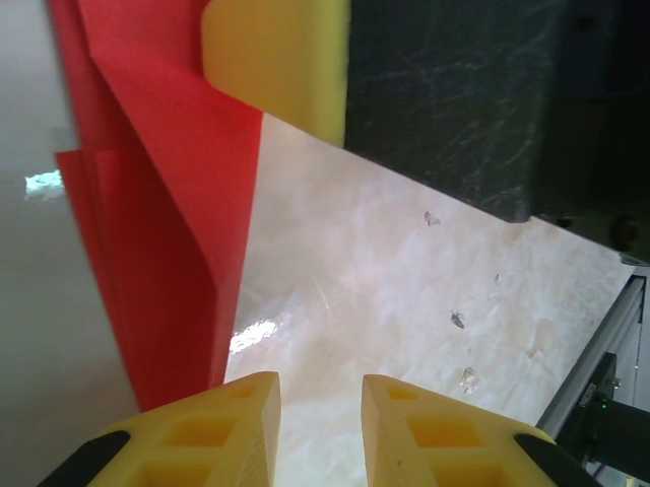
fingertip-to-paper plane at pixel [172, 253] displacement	3.4 cm left / 3.1 cm up / 1.2 cm forward
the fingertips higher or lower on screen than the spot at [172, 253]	lower
